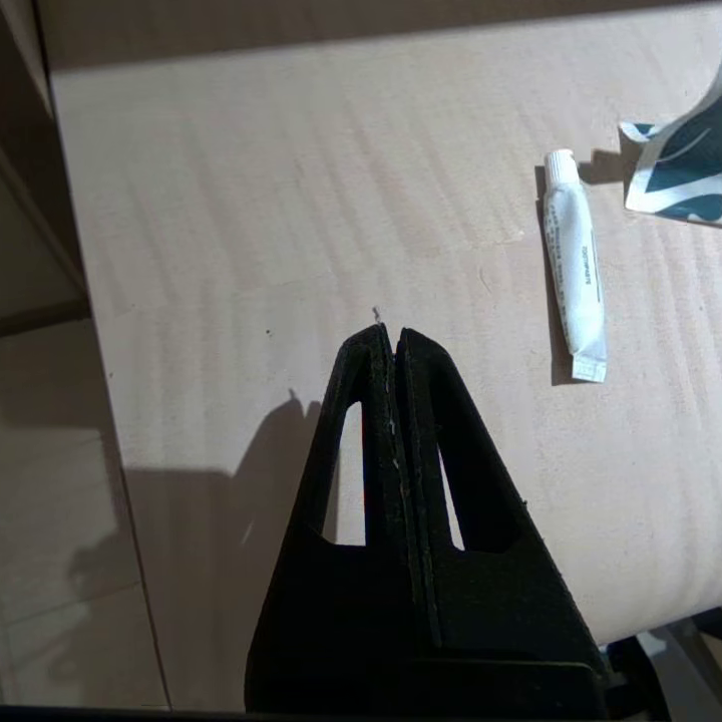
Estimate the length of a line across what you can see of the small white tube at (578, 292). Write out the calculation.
Physical size ≈ 7.6 cm
Edge pixels: (554, 150), (594, 382)
Apparent size = √((594 - 554)² + (382 - 150)²) = 235 px
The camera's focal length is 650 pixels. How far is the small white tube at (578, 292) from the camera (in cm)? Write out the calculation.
Distance = focal length × physical size / apparent size = 650 × 7.6 / 235 = 21.0 cm
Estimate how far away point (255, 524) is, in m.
0.177
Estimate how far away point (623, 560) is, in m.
0.193
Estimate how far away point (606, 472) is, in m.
0.197
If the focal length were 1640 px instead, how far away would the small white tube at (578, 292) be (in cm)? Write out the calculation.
Distance = focal length × physical size / apparent size = 1640 × 7.6 / 235 = 53.0 cm
